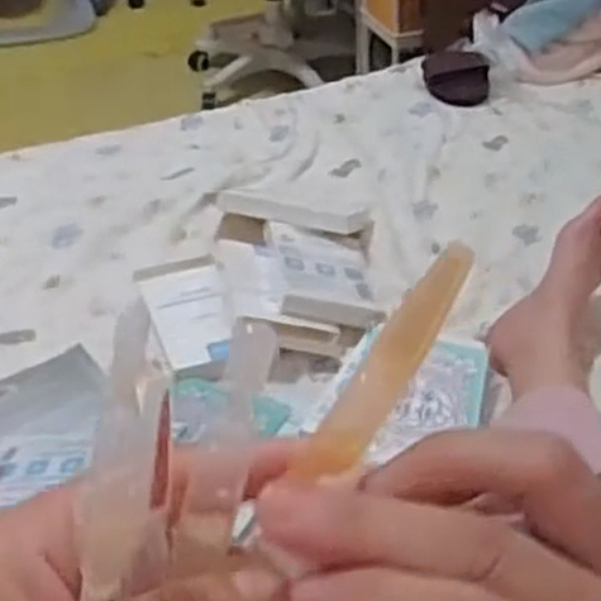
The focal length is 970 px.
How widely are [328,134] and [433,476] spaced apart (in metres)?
1.164

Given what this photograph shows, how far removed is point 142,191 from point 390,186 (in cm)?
30.8

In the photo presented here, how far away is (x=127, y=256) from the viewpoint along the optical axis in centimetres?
111.7

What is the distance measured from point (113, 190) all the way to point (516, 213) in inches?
19.52

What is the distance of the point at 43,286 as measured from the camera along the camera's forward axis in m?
1.090

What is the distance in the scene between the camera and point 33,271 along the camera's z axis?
1.107 m

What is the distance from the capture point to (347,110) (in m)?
1.395

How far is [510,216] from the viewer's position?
117.8cm

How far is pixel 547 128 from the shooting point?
1355mm

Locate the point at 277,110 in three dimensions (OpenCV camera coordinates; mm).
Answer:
(-32, -280, 1419)

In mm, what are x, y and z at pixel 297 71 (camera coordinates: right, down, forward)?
(-5, -614, 2570)

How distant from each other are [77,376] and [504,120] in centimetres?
72.6

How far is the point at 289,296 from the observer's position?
3.168ft

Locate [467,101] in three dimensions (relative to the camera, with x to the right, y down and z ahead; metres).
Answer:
(0.247, -0.293, 1.404)

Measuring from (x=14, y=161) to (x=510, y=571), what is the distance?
1.213 m

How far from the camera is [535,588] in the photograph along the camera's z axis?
19.3cm

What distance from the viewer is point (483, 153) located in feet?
4.231

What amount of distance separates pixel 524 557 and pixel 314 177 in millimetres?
1081
